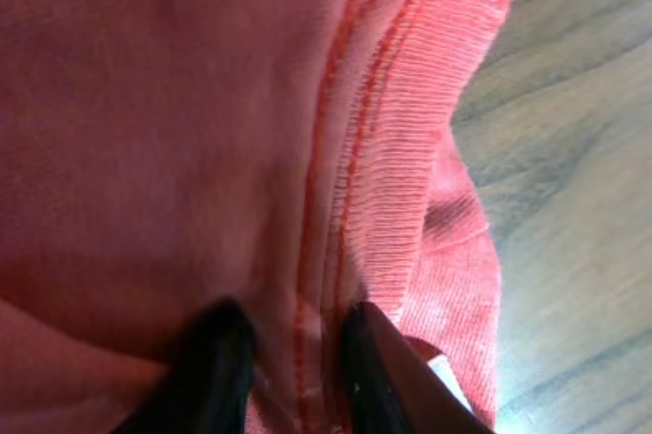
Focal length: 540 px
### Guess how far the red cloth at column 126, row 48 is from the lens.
9.0 cm

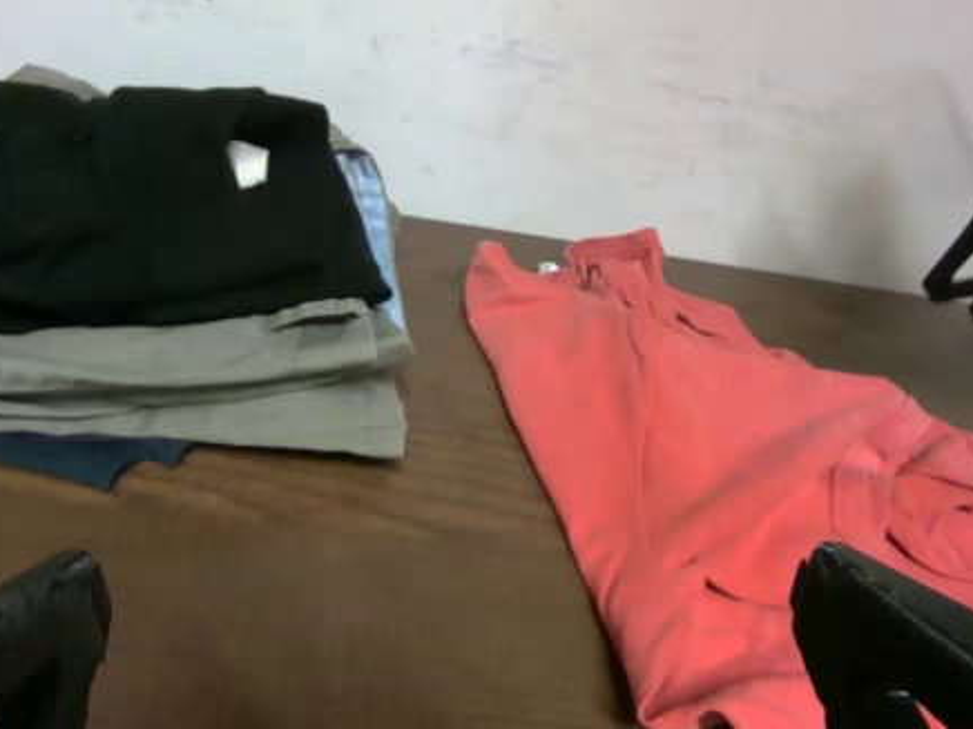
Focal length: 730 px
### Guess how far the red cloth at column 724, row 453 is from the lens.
39.0 cm

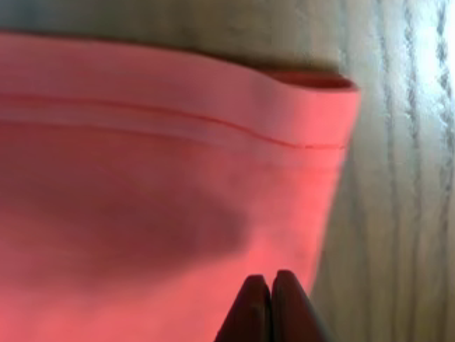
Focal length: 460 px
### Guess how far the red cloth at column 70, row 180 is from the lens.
10.4 cm

